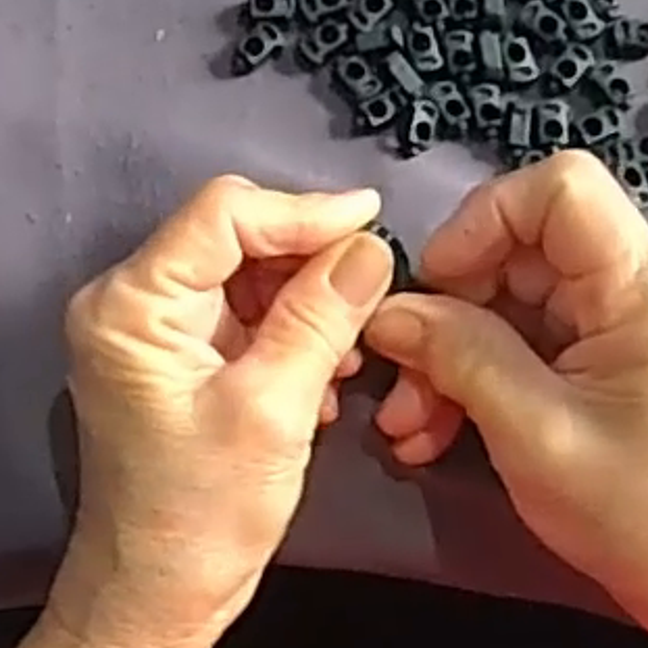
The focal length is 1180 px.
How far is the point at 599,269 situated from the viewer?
265mm

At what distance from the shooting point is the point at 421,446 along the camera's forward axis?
31.0 cm

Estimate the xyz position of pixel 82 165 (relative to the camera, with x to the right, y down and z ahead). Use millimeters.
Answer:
(-69, -45, 330)

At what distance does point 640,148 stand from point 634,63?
0.027 meters

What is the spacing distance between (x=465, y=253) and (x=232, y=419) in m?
0.069

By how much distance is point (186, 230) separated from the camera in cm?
26.5

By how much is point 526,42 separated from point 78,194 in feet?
0.449

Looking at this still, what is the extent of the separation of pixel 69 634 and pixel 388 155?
6.10 inches

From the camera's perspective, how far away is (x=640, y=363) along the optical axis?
0.864ft

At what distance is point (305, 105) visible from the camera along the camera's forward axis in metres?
0.341

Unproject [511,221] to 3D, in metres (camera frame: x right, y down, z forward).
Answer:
(0.043, -0.024, 0.274)

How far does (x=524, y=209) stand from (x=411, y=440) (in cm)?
7.2

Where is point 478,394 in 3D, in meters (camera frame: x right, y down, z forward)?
(0.036, 0.016, 0.282)

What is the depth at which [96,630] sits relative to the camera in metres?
0.260

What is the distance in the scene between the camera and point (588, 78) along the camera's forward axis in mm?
340

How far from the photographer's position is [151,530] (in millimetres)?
257

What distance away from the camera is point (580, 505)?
10.64 inches
